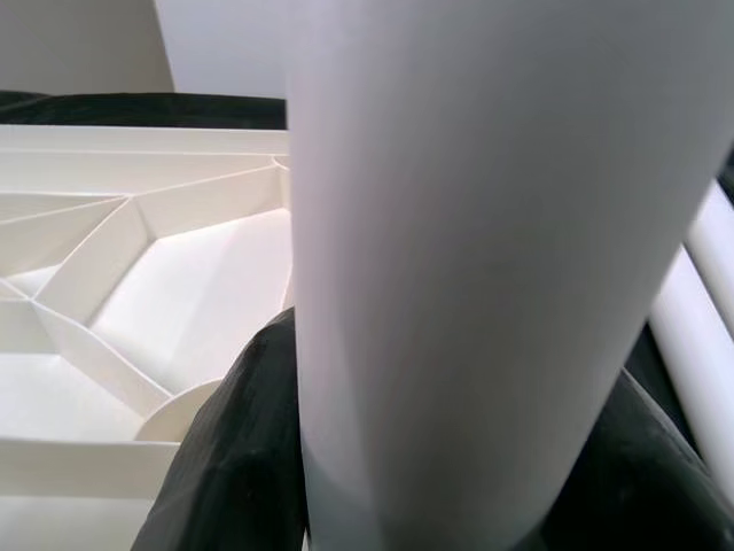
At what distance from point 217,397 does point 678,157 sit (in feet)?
0.20

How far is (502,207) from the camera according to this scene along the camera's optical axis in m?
0.05

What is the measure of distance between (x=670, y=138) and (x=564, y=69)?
1.3cm

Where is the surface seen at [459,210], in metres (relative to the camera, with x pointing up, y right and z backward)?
(0.006, 0.009, -0.048)

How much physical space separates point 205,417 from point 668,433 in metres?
0.06

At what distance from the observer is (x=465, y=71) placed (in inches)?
1.72

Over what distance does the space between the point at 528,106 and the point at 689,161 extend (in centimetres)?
1.8

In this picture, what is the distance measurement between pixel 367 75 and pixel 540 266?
2.7 centimetres

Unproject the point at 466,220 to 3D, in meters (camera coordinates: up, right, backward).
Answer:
(0.005, 0.010, -0.049)

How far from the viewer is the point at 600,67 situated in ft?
0.14

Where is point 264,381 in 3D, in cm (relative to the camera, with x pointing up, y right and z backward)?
(-1.5, -1.4, -6.3)

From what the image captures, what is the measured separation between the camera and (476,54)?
1.69 inches

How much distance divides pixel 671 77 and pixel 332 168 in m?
0.03

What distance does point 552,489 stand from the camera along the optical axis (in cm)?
6.1

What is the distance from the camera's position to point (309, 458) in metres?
0.06

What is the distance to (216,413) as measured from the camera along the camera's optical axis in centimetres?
6.0

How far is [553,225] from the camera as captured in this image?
48 mm

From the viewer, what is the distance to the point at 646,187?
0.05 m
